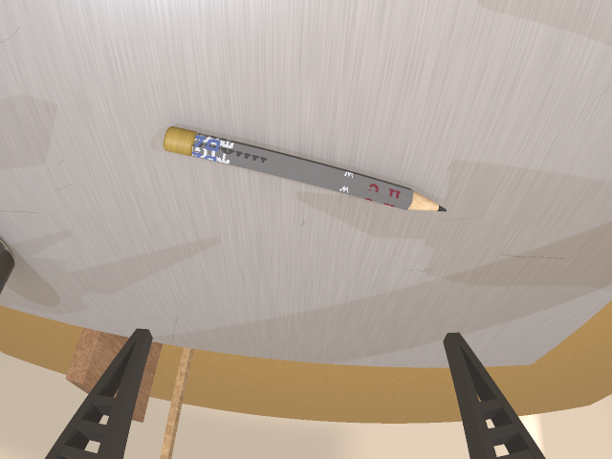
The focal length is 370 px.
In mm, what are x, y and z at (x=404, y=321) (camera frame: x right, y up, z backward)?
(71, -66, -253)

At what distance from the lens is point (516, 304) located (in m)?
0.229

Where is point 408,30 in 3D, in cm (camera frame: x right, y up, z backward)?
(3.3, 6.4, -10.5)

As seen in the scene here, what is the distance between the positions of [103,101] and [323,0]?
0.316 ft

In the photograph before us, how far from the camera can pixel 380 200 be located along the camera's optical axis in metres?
0.151

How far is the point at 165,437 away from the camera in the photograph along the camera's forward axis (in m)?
1.948

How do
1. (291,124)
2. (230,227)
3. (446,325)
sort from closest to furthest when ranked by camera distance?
(291,124)
(230,227)
(446,325)

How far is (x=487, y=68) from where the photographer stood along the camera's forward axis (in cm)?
11.1

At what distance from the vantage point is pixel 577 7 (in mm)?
86

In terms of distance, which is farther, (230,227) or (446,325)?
(446,325)

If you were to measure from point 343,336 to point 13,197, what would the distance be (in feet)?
0.832

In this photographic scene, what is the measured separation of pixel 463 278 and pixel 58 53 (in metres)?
0.237

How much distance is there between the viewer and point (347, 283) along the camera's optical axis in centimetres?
21.9

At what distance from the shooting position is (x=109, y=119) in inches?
5.44

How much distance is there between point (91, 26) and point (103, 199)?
3.81 inches

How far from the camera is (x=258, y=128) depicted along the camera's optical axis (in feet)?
0.459
